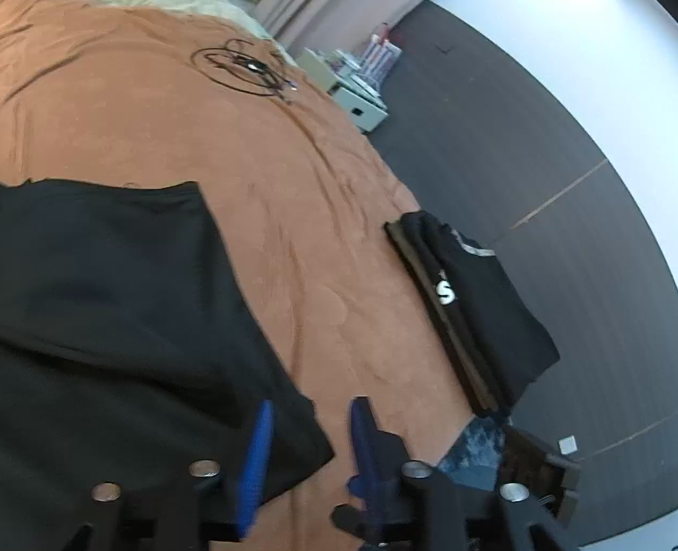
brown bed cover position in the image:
[304, 227]
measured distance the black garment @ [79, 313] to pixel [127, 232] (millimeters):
83
